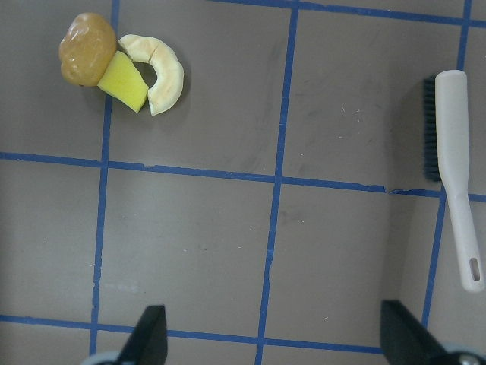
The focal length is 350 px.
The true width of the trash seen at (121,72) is 2 inches.
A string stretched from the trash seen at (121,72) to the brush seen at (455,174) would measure 17 inches.
